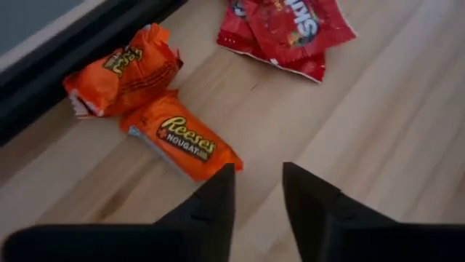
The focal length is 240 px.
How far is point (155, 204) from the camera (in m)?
0.14
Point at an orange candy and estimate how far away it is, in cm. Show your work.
Position in the image: (126, 78)
Edge pixels: (75, 110), (170, 49)
Span in the image = sqrt((170 - 75)^2 + (110 - 49)^2) = 113 px
Actual span ≈ 6.0 cm
Depth = focal length * actual span / span in the image = 240 * 6.0 / 113 = 12.7 cm
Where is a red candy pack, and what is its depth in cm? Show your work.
Position in the image: (299, 26)
Edge pixels: (253, 32), (354, 32)
Span in the image = 354 - 253 = 101 px
Actual span ≈ 7.4 cm
Depth = focal length * actual span / span in the image = 240 * 7.4 / 101 = 17.6 cm
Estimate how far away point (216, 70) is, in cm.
16.2
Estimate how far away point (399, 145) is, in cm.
18.1
